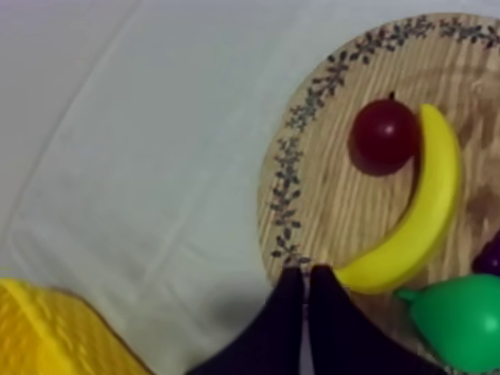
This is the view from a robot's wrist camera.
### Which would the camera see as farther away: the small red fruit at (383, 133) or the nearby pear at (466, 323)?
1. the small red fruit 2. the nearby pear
1

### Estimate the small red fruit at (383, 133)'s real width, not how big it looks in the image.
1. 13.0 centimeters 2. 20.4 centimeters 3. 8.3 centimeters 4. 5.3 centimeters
4

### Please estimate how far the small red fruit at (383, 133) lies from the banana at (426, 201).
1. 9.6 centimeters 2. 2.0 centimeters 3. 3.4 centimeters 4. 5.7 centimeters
4

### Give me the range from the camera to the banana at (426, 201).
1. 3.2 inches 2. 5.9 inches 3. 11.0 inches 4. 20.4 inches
3

